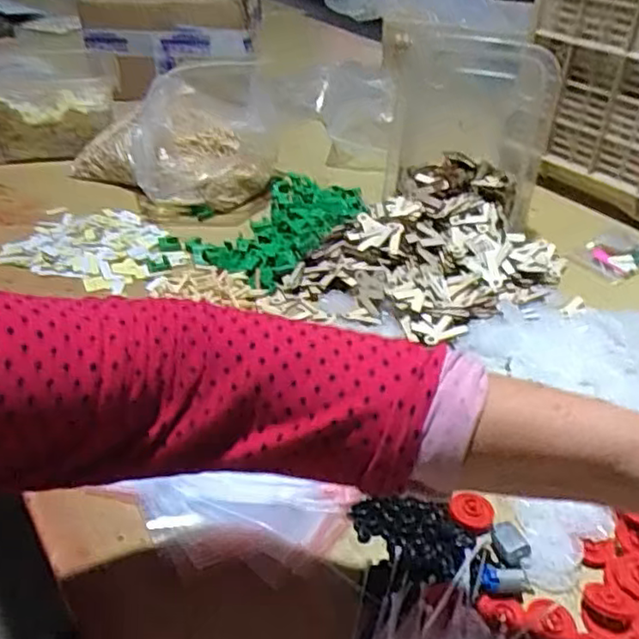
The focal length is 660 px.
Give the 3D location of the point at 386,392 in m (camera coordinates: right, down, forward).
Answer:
(0.032, 0.035, 0.313)

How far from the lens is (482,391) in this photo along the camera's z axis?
30.8cm

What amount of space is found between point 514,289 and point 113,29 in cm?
86.1

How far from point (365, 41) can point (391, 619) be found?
1.530 metres

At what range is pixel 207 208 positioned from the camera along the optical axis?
2.811 feet

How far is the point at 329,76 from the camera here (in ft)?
3.778

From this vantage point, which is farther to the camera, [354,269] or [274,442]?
[354,269]

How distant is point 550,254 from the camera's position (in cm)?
79.7

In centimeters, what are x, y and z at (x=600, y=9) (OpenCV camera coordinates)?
(36.2, -40.0, 84.4)

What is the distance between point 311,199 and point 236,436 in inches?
22.71

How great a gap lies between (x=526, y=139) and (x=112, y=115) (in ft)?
2.021

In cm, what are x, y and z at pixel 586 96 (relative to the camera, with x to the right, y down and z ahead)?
(36.3, -30.4, 89.3)

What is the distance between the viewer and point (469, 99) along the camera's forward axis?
0.920m

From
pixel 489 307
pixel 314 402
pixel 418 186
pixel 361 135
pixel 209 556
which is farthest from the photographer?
pixel 361 135

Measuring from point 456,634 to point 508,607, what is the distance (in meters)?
0.052

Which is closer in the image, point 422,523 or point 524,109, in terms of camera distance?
point 422,523

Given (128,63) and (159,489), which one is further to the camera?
(128,63)

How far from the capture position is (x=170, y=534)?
45.9 centimetres

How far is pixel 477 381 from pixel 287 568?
0.705 ft

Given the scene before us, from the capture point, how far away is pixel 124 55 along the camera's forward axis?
3.864 ft

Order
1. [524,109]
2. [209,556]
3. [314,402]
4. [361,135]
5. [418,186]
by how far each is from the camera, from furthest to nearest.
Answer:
1. [361,135]
2. [524,109]
3. [418,186]
4. [209,556]
5. [314,402]

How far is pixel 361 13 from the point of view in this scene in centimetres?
124.4

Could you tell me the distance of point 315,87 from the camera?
117.2 centimetres
